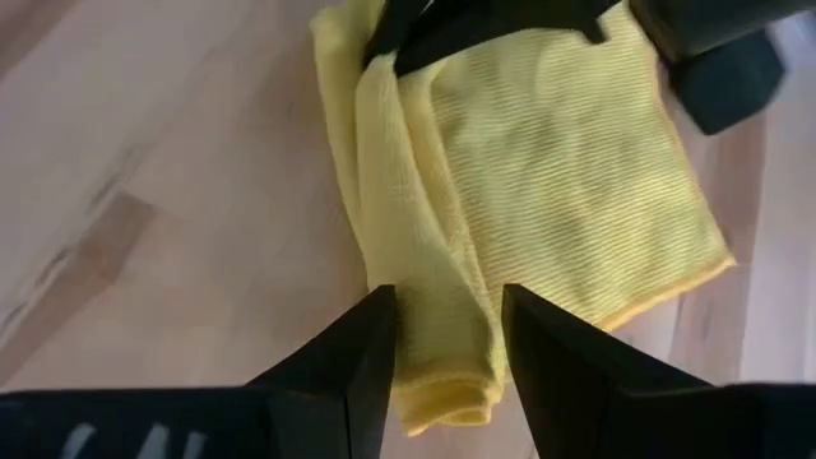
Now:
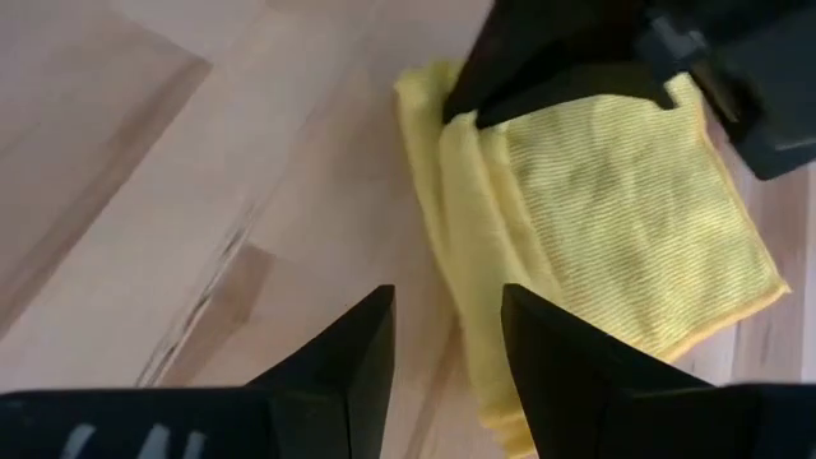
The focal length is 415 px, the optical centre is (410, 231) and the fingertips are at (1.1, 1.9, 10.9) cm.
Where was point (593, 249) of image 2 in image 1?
[526, 213]
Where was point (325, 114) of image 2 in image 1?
[227, 56]
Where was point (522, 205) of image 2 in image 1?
[446, 162]
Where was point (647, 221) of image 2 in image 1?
[589, 186]
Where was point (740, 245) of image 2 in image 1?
[687, 215]
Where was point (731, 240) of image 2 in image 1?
[678, 210]
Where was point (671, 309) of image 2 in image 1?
[610, 279]
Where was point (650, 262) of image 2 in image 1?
[590, 229]
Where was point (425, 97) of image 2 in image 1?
[342, 38]
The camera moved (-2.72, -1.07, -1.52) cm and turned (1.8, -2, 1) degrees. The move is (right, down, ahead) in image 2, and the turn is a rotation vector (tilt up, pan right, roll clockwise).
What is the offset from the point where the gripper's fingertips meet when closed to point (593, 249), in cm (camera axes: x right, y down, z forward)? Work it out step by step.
Same point in image 1: (526, 213)
Lens distortion: small
Without the rotation = (526, 213) rotated by (-1.8, 2, -1) degrees = (541, 224)
Disparity in x = 541 − 593 = -52 px
Pixels from centre = 541 − 410 = 131 px
Depth = (focal length × move right − pixels from centre × move ahead) ÷ disparity = (415 × (-2.72) − 131 × (-1.52)) ÷ (-52) = (-1128.8 − (-199.12)) ÷ (-52) = -929.68 ÷ (-52) = 17.9 cm
Right of the camera = (x − centre x) × depth ÷ focal length = (593 − 410) × 17.9 ÷ 415 = 7.9 cm
Down from the camera = (y − centre y) × depth ÷ focal length = (249 − 231) × 17.9 ÷ 415 = 0.8 cm
From the fingertips = (right, down, depth) − fingertips = (7.9, 0.8, 17.9) − (1.1, 1.9, 10.9) = (6.8, -1.1, 7.0) cm
Would closing now pinch that exact spot? no
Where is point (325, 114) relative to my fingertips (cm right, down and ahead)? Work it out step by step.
Same point in image 1: (227, 56)
Lens distortion: small
Without the rotation = (227, 56) rotated by (-1.8, 2, -1) degrees = (243, 77)
Disparity in x = 243 − 325 = -82 px
Pixels from centre = 243 − 410 = -167 px
Depth = (focal length × move right − pixels from centre × move ahead) ÷ disparity = (415 × (-2.72) − (-167) × (-1.52)) ÷ (-82) = (-1128.8 − 253.84) ÷ (-82) = -1382.64 ÷ (-82) = 16.9 cm
Right of the camera = (x − centre x) × depth ÷ focal length = (325 − 410) × 16.9 ÷ 415 = -3.5 cm
Down from the camera = (y − centre y) × depth ÷ focal length = (114 − 231) × 16.9 ÷ 415 = -4.8 cm
From the fingertips = (right, down, depth) − fingertips = (-3.5, -4.8, 16.9) − (1.1, 1.9, 10.9) = (-4.6, -6.7, 6.0) cm
Would closing now pinch that exact spot? no
